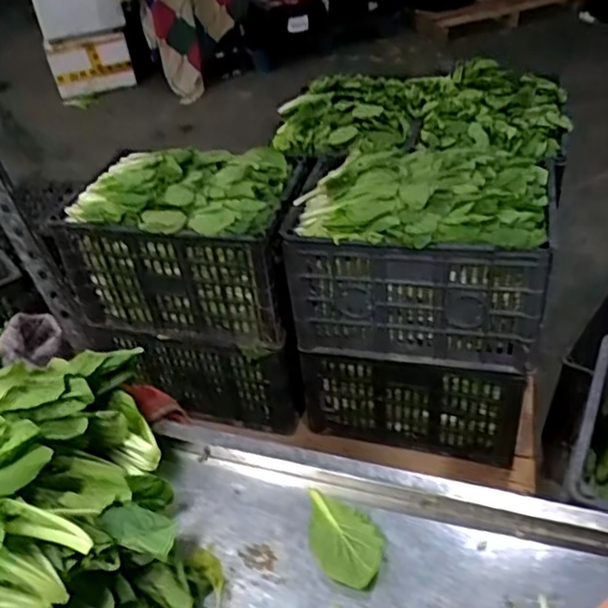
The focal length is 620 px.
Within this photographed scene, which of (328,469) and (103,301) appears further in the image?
(103,301)

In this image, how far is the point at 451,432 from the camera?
1376mm

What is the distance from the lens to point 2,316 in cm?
139.7

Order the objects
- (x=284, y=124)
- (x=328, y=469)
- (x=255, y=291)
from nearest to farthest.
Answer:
(x=328, y=469)
(x=255, y=291)
(x=284, y=124)

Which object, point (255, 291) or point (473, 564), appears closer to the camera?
point (473, 564)

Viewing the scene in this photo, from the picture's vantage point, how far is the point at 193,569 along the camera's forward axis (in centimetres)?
54.2

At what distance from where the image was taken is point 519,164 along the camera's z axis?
1231 millimetres

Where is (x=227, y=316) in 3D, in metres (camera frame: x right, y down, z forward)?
(-0.162, 0.027, 1.326)

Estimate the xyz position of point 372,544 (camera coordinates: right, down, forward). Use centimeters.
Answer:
(6.1, 21.7, 56.0)

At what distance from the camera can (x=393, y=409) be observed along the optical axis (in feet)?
4.547

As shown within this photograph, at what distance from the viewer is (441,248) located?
1.071 metres

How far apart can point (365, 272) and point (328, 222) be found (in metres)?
0.115

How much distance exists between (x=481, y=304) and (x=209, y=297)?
0.548 meters

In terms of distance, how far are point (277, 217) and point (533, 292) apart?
0.492 m

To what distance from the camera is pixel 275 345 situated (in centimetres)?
131.6

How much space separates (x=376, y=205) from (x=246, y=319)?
377 mm

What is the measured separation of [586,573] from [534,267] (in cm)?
61.6

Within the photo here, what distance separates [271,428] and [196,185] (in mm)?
617

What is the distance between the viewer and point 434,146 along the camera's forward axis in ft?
4.518

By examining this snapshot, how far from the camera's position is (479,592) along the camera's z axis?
524 millimetres

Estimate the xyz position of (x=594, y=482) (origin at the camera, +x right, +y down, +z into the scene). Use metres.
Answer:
(0.501, 0.307, 1.073)

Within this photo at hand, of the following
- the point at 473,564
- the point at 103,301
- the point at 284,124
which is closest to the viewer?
the point at 473,564

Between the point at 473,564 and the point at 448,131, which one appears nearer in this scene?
the point at 473,564
